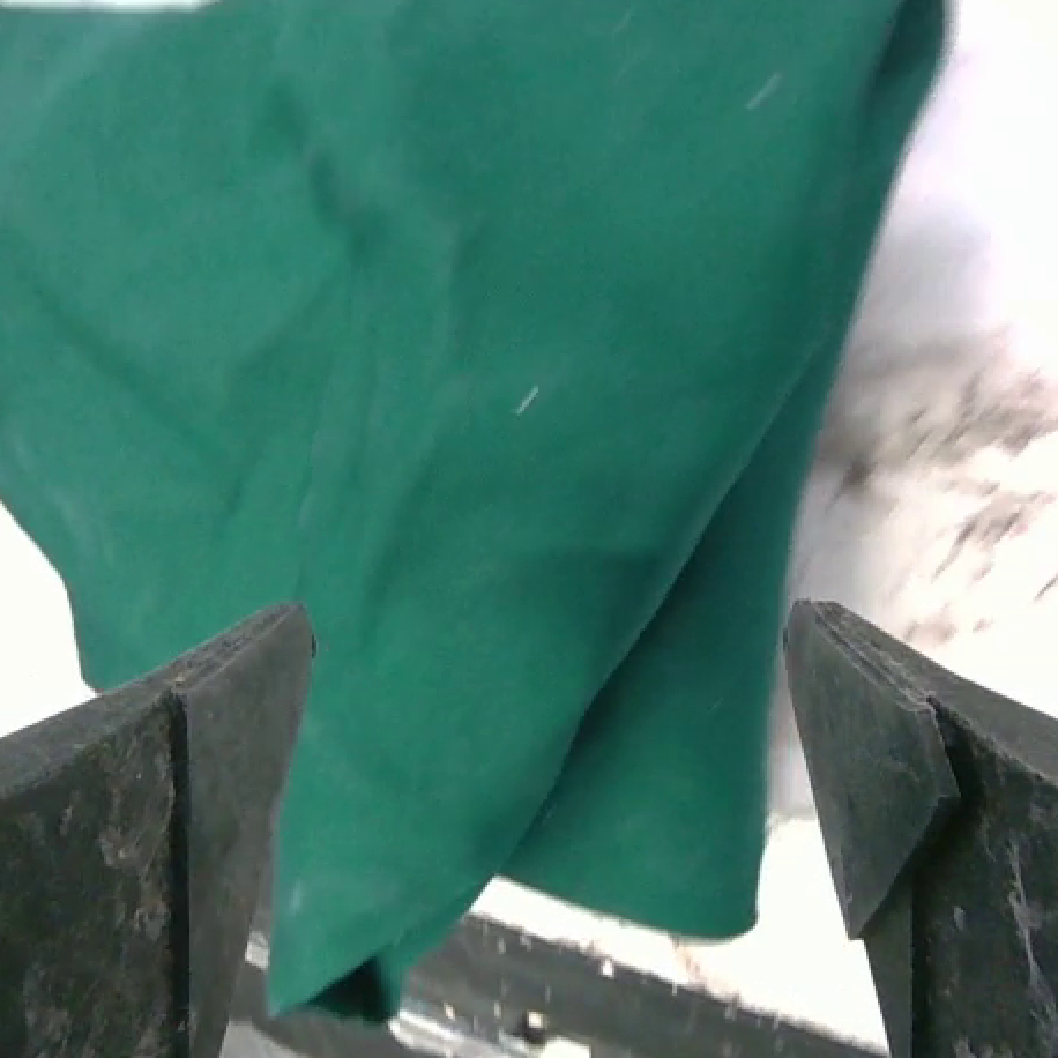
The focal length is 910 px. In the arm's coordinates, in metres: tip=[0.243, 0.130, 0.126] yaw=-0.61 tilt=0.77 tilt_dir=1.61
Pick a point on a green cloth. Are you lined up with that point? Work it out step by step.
Green cloth: at (407, 306)
Spot straight below the gripper: (643, 553)
Gap right in the picture ≈ -0.057 m
Gap up in the picture ≈ 0.045 m
Picture right, in the arm's axes = (cos(yaw), sin(yaw)) = (cos(-0.61), sin(-0.61)) = (0.820, -0.573)
Picture up, in the arm's axes = (-sin(yaw), cos(yaw)) = (0.573, 0.820)
Move = gap right · picture right + gap up · picture up = -0.057 · (0.820, -0.573) + 0.045 · (0.573, 0.820) = (-0.021, 0.070) m
Goal = tip + move = (0.243, 0.130) + (-0.021, 0.070) = (0.222, 0.200) m
Length of the move = √((-0.021)² + 0.070²) = 0.073 m
Lined up (within 0.02 m)? 0.073 ≥ 0.02, so no
